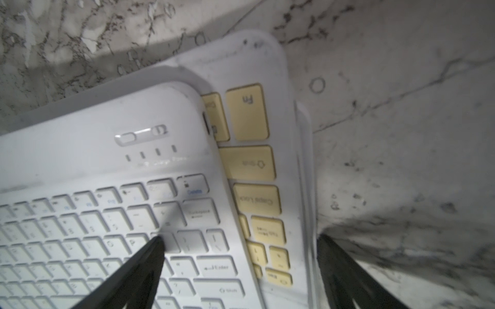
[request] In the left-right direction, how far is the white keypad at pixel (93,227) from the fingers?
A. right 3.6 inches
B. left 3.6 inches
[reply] B
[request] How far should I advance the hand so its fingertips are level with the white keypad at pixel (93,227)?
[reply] 0.4 inches
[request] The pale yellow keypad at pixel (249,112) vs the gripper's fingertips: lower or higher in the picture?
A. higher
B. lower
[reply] A
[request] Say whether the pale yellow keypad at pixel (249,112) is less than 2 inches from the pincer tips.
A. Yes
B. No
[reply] B
